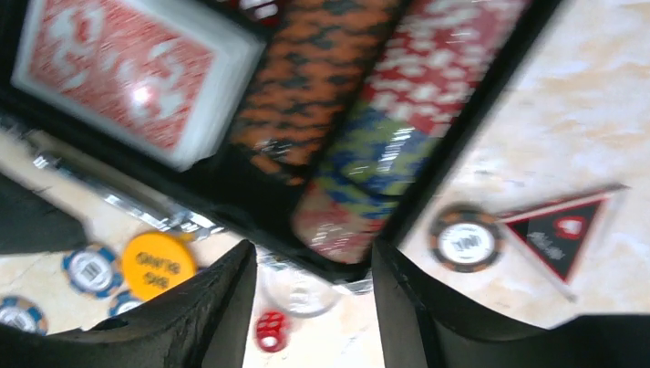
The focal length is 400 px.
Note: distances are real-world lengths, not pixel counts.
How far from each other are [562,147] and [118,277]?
0.884 ft

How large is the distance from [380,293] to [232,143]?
107 millimetres

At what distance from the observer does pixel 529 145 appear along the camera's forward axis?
20.5cm

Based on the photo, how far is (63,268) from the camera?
0.826 feet

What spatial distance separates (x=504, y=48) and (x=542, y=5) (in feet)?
0.068

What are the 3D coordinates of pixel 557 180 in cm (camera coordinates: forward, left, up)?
(20.8, -12.4, 0.2)

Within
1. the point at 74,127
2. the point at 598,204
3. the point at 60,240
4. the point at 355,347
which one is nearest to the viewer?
the point at 60,240

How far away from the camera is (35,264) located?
25.4cm

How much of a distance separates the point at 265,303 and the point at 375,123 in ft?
0.463

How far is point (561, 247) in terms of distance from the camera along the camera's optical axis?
21.6 cm

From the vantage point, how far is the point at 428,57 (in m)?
0.153

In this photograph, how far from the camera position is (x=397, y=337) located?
3.98 inches

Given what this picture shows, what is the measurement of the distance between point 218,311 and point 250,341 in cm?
18.0

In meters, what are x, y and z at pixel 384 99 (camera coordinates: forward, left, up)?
(0.161, -0.024, 0.034)

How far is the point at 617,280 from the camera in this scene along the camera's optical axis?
221 mm

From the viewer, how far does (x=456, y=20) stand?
14.8cm

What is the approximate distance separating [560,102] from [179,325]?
0.204m

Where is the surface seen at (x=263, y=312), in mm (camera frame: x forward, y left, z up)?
(248, 39, -81)

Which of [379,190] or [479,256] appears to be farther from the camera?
[479,256]

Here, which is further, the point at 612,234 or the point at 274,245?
the point at 612,234

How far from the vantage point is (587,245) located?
0.703 feet

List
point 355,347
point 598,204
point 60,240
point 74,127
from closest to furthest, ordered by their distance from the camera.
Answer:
point 60,240
point 74,127
point 598,204
point 355,347

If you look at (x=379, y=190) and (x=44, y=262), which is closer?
(x=379, y=190)
